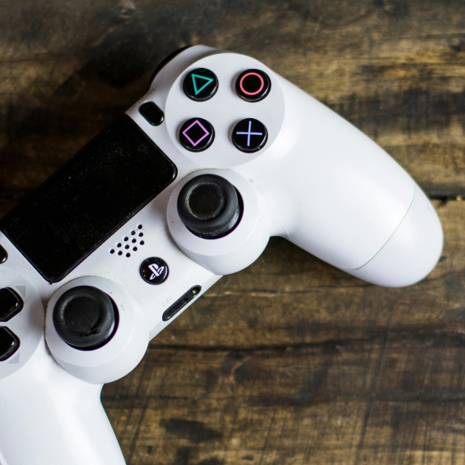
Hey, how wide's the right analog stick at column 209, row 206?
1.9cm
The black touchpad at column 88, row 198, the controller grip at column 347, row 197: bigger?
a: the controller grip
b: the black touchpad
a
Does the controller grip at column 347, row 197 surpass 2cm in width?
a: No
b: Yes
b
